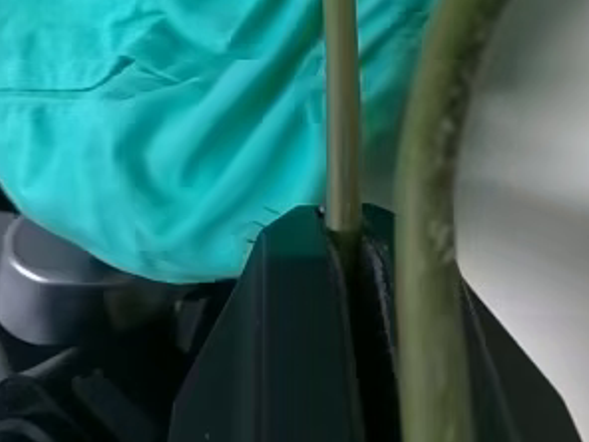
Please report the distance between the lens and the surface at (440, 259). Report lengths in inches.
about 2.8 in
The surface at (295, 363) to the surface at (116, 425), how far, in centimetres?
about 22.7 cm
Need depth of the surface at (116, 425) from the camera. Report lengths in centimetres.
about 27.7 cm
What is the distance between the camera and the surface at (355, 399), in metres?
about 0.066 m
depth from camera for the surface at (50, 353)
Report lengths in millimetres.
about 347 mm
